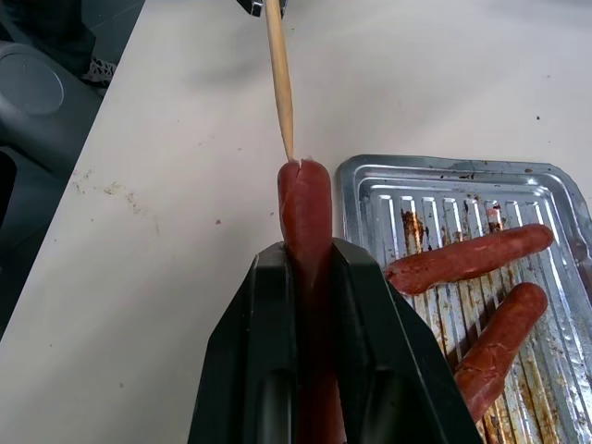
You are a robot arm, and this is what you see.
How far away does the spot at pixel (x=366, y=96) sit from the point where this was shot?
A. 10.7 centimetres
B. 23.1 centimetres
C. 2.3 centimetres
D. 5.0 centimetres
B
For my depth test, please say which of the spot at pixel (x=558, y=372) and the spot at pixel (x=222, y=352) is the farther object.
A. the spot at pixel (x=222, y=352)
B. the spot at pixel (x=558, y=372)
B
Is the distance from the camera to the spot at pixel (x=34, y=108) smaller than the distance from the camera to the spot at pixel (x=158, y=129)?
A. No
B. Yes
A
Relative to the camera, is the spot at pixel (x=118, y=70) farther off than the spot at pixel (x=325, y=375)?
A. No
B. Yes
B
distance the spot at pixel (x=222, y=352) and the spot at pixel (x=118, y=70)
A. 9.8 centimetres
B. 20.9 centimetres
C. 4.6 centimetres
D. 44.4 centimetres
B
